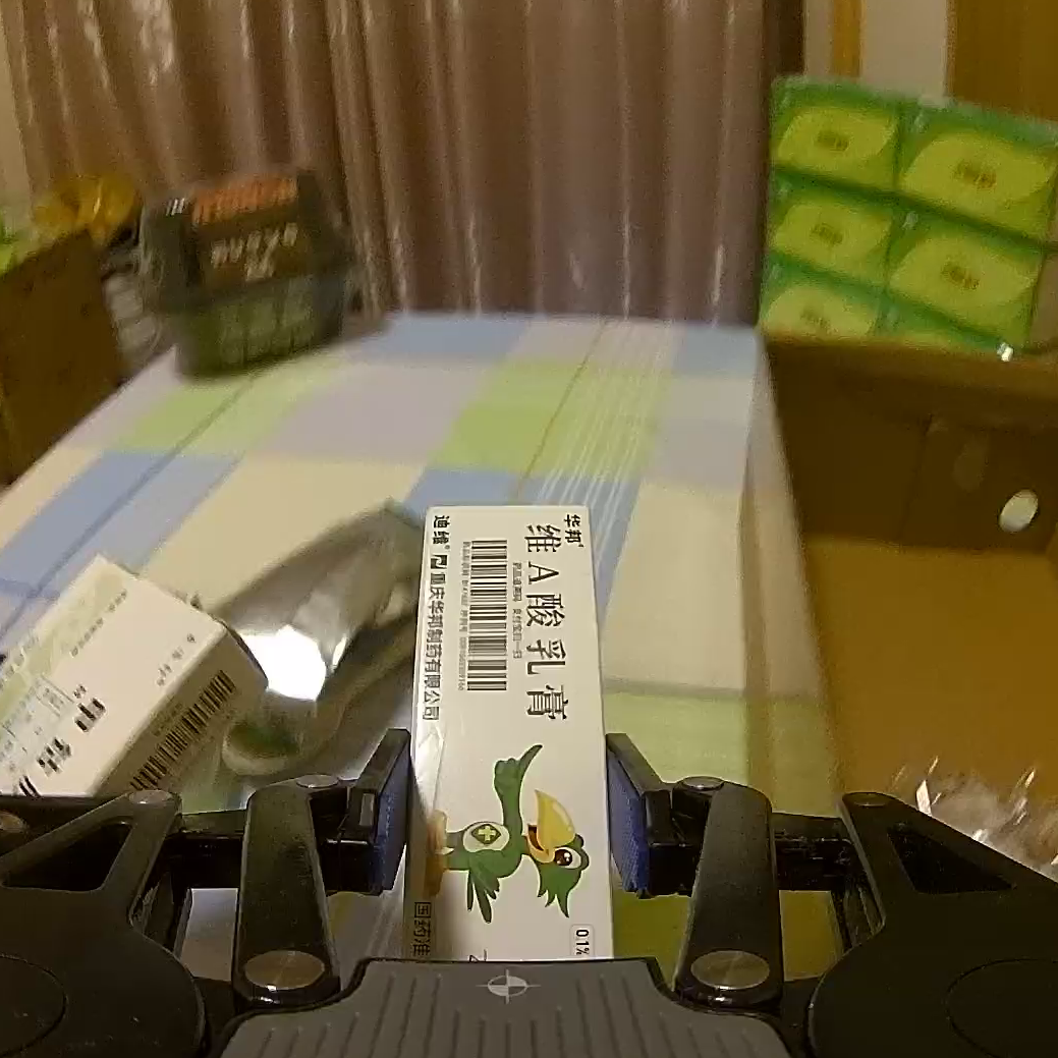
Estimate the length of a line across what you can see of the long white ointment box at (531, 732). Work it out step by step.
Actual span ≈ 3.3 cm
Edges: (412, 736), (605, 730)
Span in the image = √((605 - 412)² + (736 - 730)²) = 193 px
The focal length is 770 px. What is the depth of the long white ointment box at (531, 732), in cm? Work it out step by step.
Depth = focal length × actual span / span in the image = 770 × 3.3 / 193 = 13.2 cm
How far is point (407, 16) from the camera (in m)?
1.20
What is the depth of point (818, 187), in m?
0.54
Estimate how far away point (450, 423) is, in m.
0.57
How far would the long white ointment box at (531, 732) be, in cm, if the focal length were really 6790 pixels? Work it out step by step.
Depth = focal length × actual span / span in the image = 6790 × 3.3 / 193 = 116.1 cm
